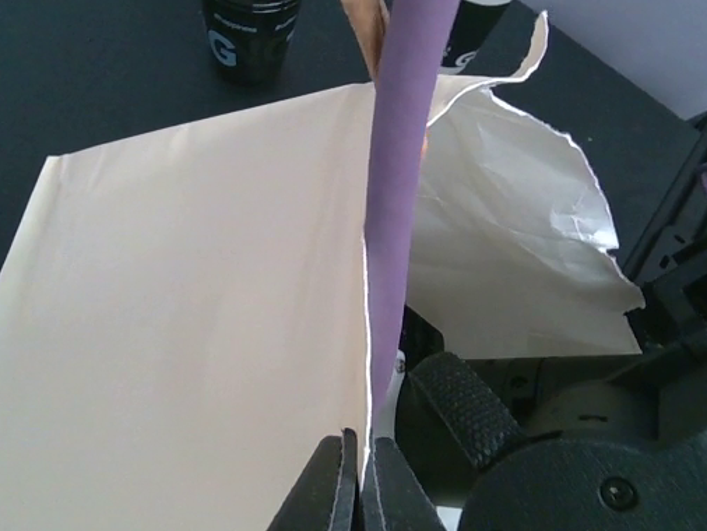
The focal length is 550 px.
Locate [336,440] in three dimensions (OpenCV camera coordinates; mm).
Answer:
(-3, 28, 87)

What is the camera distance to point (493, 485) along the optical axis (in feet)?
0.371

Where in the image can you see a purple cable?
(396,146)

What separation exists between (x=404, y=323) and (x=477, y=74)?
1.312 ft

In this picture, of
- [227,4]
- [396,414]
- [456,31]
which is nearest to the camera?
[396,414]

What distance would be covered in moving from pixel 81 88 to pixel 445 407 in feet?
1.420

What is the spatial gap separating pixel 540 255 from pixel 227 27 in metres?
0.322

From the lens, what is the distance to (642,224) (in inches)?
20.19

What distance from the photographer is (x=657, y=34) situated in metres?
0.606

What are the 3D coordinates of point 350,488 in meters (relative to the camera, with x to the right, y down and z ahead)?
(0.000, 0.030, 0.073)

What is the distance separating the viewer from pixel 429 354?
0.790ft

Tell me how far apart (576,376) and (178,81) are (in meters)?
0.414

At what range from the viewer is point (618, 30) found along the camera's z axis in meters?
0.627

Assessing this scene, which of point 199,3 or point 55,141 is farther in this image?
point 199,3

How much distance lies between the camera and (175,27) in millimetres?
494

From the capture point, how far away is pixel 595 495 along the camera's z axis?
0.102 m

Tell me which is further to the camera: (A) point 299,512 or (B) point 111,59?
(B) point 111,59

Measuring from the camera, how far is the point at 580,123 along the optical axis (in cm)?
55.3
